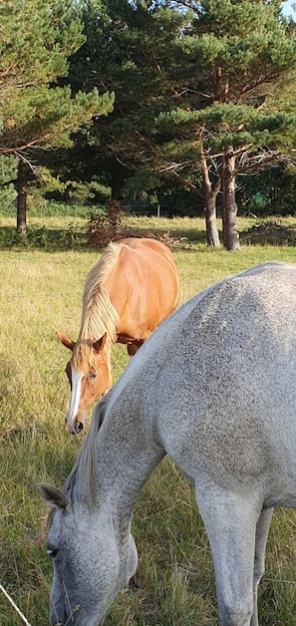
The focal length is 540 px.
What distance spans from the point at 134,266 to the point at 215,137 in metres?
10.6

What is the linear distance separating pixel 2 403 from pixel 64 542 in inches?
107

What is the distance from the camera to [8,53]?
12523mm

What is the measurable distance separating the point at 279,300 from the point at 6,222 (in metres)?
23.7

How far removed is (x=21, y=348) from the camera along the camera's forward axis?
6.04m

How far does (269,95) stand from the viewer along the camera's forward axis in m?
15.7

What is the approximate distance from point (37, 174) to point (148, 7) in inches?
233

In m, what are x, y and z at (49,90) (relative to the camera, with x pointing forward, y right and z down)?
(14.85, -2.71, -6.12)

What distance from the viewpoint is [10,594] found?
2.52 m

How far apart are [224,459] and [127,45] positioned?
56.2ft

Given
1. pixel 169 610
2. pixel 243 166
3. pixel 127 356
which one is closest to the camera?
pixel 169 610

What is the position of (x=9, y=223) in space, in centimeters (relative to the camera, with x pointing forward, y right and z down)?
(2373, -609, -392)

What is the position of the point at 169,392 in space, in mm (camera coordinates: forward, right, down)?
(1793, 73, 263)

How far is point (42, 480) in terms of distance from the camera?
3314 mm

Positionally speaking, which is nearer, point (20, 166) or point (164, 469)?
point (164, 469)

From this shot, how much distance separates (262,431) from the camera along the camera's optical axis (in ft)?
5.37

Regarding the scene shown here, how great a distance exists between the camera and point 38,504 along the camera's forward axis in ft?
10.4

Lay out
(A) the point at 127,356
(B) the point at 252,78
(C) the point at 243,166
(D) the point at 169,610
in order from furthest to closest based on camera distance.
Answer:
(C) the point at 243,166 > (B) the point at 252,78 > (A) the point at 127,356 > (D) the point at 169,610

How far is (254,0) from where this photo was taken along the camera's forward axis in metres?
15.4

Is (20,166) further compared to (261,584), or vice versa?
(20,166)

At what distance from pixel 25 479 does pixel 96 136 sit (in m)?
16.4

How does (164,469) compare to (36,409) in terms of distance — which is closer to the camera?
(164,469)

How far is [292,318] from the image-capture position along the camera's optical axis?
5.73 ft
